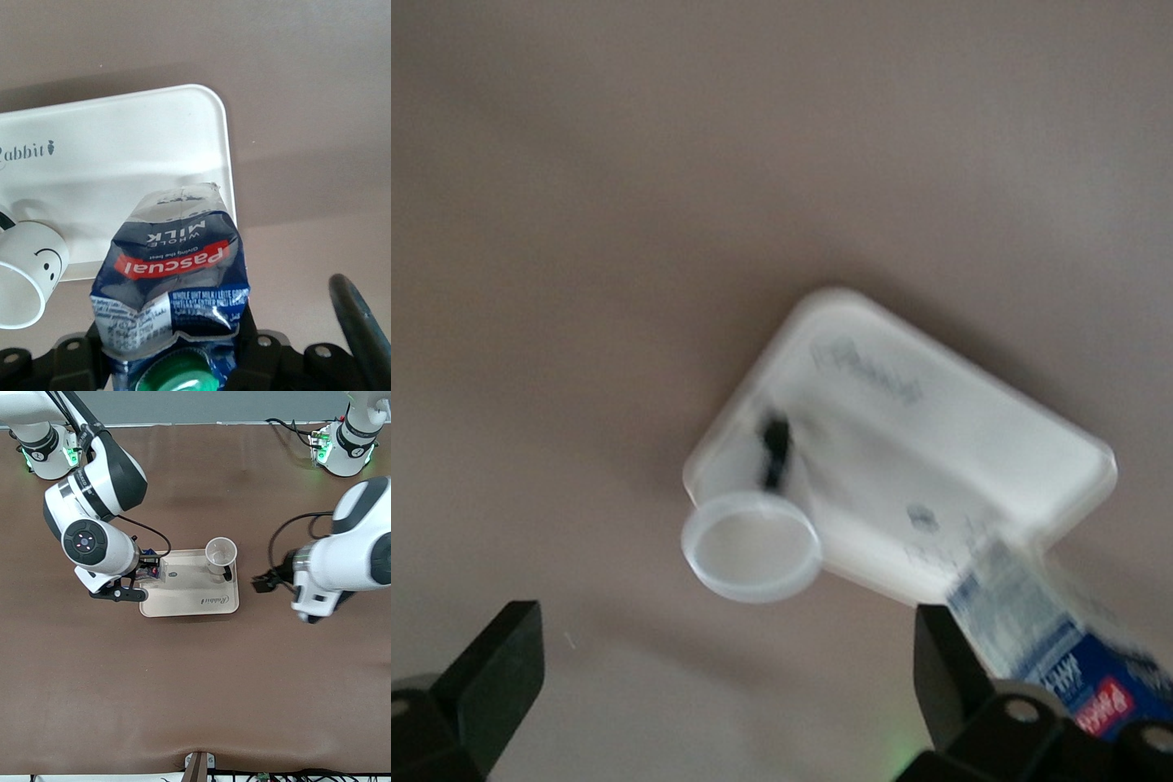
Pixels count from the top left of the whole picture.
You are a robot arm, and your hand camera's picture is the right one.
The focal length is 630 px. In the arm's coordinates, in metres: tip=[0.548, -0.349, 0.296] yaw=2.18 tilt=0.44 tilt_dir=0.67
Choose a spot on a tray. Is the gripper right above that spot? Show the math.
Tray: at (960, 442)
Going straight down, the gripper lands at: (738, 264)
Offset right in the image ≈ 0.171 m
Offset up in the image ≈ -0.150 m
Image right, in the arm's axes = (cos(yaw), sin(yaw)) = (cos(2.18), sin(2.18)) = (-0.572, 0.820)
Image up, in the arm's axes = (-sin(yaw), cos(yaw)) = (-0.820, -0.572)
Move = offset right * image right + offset up * image up = 0.171 * (-0.572, 0.820) + (-0.150) * (-0.820, -0.572) = (0.025, 0.226) m
New position = tip + move = (0.548, -0.349) + (0.025, 0.226) = (0.573, -0.123) m
Distance to move = sqrt(0.025^2 + 0.226^2) = 0.227 m
Lined up (within 0.02 m)? 0.227 >= 0.02, so no
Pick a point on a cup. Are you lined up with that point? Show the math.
Cup: at (752, 548)
Going straight down, the gripper lands at: (738, 264)
Offset right in the image ≈ 0.003 m
Offset up in the image ≈ -0.190 m
Image right, in the arm's axes = (cos(yaw), sin(yaw)) = (cos(2.18), sin(2.18)) = (-0.572, 0.820)
Image up, in the arm's axes = (-sin(yaw), cos(yaw)) = (-0.820, -0.572)
Move = offset right * image right + offset up * image up = 0.003 * (-0.572, 0.820) + (-0.190) * (-0.820, -0.572) = (0.154, 0.111) m
New position = tip + move = (0.548, -0.349) + (0.154, 0.111) = (0.702, -0.238) m
Distance to move = sqrt(0.154^2 + 0.111^2) = 0.190 m
Lined up (within 0.02 m)? 0.190 >= 0.02, so no
